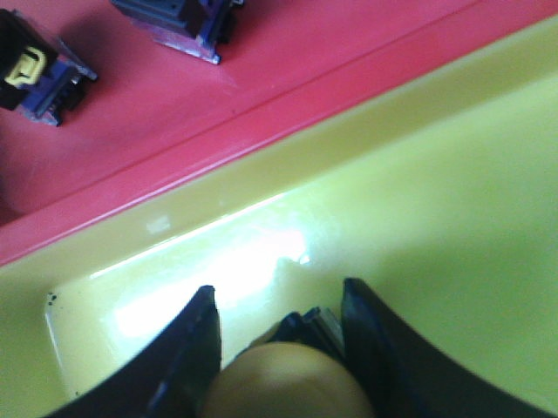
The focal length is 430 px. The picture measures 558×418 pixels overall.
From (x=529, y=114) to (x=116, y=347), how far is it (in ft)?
0.621

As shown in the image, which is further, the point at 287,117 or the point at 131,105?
the point at 131,105

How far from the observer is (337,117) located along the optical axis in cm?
14.7

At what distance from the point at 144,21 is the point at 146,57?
3.1 centimetres

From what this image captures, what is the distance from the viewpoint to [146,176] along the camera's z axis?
0.154m

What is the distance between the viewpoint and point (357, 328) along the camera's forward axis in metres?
0.098

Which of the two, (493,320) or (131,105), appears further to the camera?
(131,105)

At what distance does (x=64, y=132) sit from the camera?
0.194 meters

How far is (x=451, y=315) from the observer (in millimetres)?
161

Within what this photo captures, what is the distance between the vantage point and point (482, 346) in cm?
15.9

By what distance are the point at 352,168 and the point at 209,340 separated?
0.319 ft

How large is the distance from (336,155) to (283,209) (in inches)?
1.22

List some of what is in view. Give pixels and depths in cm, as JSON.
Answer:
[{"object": "yellow tray", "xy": [419, 200], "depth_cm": 16.6}, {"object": "yellow button", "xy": [289, 383], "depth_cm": 9.3}]

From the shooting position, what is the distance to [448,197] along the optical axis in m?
0.165

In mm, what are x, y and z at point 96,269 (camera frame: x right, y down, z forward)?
(-77, 30, 186)

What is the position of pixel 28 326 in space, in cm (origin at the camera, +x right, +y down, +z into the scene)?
(-10.6, 5.4, 18.5)

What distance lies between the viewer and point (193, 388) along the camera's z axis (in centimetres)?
8.4

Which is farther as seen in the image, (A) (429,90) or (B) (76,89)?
(B) (76,89)
